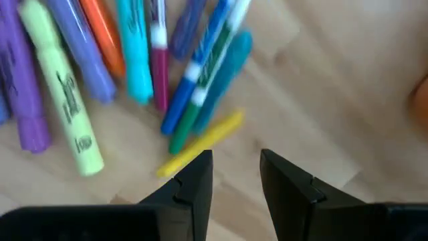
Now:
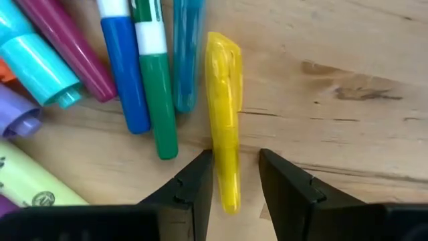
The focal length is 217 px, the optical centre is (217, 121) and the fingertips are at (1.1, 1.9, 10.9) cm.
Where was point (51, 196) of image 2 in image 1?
[90, 141]
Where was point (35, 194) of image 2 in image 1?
[82, 135]
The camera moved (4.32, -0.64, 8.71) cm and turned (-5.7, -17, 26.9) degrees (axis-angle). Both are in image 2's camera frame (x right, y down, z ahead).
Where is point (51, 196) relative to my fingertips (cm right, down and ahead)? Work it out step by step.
In image 1: (90, 141)
Lens distortion: small
Corrected for the turn = (90, 141) rotated by (5.7, 17, -26.9) degrees = (179, 154)
Disparity in x = 179 − 51 = 128 px
Pixels from centre = 179 − 217 = -38 px
Depth = (focal length × move right − pixels from centre × move ahead) / disparity = (217 × 4.32 − (-38) × 8.71) / 128 = (937.44 − (-330.98)) / 128 = 1268.42 / 128 = 9.9 cm
Right of the camera = (x − centre x) × depth / focal length = (51 − 217) × 9.9 / 217 = -7.6 cm
Down from the camera = (y − centre y) × depth / focal length = (196 − 121) × 9.9 / 217 = 3.4 cm
From the fingertips = (right, down, depth) − fingertips = (-7.6, 3.4, 9.9) − (1.1, 1.9, 10.9) = (-8.7, 1.5, -1.0) cm
If I closed now, would that point be between the fingertips? no
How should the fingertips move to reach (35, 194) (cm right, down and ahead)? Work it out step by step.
In image 1: (82, 135)
Lens distortion: small
Corrected for the turn = (82, 135) rotated by (5.7, 17, -26.9) degrees = (171, 152)
Disparity in x = 171 − 35 = 136 px
Pixels from centre = 171 − 217 = -46 px
Depth = (focal length × move right − pixels from centre × move ahead) / disparity = (217 × 4.32 − (-46) × 8.71) / 136 = (937.44 − (-400.66)) / 136 = 1338.1 / 136 = 9.8 cm
Right of the camera ≈ -8.4 cm
Down from the camera ≈ 3.4 cm
From the fingertips = (right, down, depth) − fingertips = (-8.4, 3.4, 9.8) − (1.1, 1.9, 10.9) = (-9.5, 1.5, -1.1) cm
If I closed now, would that point be between the fingertips? no
